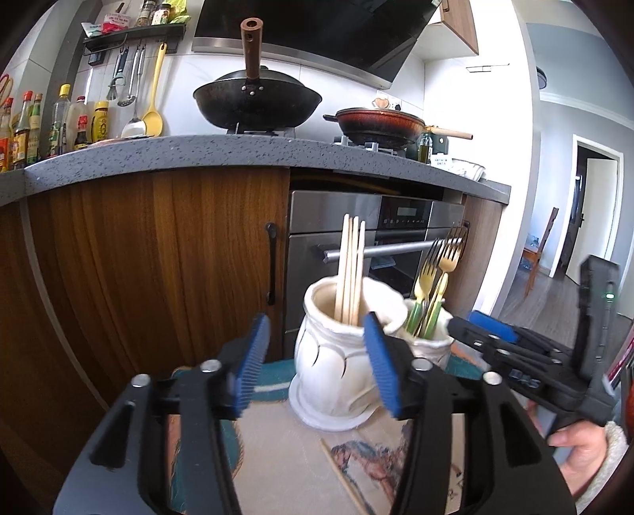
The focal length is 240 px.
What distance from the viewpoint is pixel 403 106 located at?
1.07 m

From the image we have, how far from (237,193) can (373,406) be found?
34.3 cm

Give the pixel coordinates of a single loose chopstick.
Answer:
(343, 477)

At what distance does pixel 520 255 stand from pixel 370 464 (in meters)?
1.31

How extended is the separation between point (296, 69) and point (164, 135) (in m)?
0.58

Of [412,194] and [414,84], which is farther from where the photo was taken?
[414,84]

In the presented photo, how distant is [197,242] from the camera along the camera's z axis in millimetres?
346

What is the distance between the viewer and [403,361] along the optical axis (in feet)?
0.27

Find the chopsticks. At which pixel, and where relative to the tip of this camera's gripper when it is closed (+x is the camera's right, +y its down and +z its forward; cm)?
(351, 269), offset (3.4, -2.6, 9.3)

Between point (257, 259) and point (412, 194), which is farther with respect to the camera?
point (412, 194)

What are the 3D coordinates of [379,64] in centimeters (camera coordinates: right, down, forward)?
(29.6, -88.2, 80.8)

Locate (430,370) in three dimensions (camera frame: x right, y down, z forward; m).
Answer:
(0.042, 0.040, 0.075)

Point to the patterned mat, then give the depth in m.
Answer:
(277, 456), 0.184 m

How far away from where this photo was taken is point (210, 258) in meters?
0.37

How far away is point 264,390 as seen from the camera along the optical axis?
0.861ft

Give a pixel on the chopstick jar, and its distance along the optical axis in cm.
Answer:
[337,357], 17.2 cm

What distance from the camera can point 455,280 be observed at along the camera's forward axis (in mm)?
820

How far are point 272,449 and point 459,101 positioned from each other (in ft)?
4.94

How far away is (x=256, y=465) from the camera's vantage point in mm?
170

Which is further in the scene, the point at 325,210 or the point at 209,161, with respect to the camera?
the point at 325,210

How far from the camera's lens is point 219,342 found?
43.1cm
